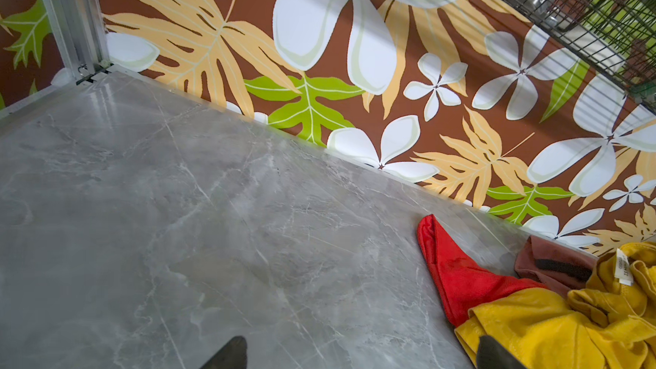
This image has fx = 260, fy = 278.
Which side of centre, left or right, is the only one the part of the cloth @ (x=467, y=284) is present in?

right

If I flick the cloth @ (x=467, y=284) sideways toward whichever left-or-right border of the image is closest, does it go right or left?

right

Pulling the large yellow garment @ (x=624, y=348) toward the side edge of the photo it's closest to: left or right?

right

